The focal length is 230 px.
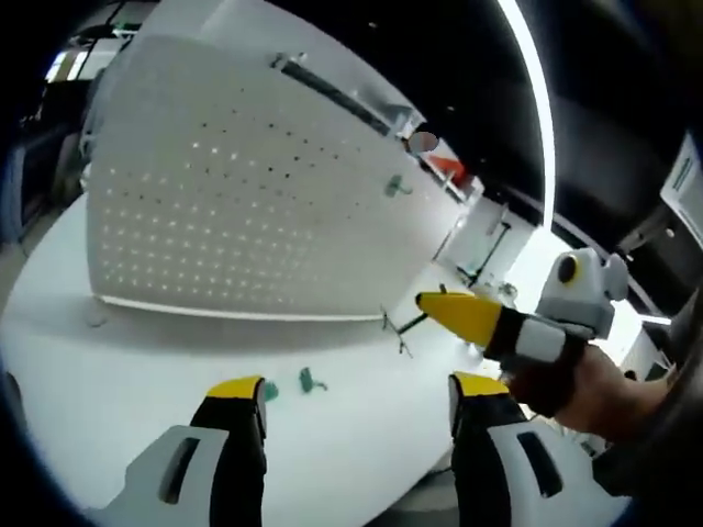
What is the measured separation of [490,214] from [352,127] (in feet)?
17.699

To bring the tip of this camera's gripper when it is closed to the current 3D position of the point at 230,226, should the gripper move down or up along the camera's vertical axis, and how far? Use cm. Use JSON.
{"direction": "up", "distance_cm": 10.6}

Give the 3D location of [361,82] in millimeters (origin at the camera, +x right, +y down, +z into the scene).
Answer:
(90, -2391, 2311)

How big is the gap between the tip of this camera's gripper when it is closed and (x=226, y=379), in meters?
0.244

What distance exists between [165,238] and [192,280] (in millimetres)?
80

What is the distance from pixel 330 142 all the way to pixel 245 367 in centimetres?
34.2

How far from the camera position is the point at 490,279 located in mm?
3488

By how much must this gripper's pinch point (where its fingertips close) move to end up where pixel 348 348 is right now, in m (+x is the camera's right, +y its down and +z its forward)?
(-0.010, 0.116, 0.342)

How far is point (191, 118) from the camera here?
0.168 m

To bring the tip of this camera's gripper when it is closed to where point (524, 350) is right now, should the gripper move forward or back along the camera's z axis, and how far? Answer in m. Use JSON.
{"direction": "back", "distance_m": 0.024}

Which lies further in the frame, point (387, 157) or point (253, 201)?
point (387, 157)

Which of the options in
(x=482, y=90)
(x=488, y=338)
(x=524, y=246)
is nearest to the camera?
(x=488, y=338)

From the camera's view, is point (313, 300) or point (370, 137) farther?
point (313, 300)

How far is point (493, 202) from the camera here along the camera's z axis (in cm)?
456.4

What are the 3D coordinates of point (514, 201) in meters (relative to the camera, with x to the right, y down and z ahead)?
(3.639, -1.526, 4.260)

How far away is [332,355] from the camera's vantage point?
1.387ft

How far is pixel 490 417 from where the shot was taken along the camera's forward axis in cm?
6.1

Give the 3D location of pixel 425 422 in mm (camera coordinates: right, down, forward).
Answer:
(136, 295, 363)

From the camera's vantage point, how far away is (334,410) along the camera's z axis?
312 millimetres

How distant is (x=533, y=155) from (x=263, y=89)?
12.879 feet

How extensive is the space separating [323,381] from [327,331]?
0.452ft

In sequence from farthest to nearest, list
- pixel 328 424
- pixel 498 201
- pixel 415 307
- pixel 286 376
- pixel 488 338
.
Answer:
pixel 498 201 > pixel 415 307 > pixel 286 376 > pixel 328 424 > pixel 488 338

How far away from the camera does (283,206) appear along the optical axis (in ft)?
1.003

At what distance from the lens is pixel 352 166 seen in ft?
1.058

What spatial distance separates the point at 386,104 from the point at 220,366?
347.6cm

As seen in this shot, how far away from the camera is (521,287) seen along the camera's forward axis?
13.441 feet

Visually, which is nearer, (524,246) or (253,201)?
(253,201)
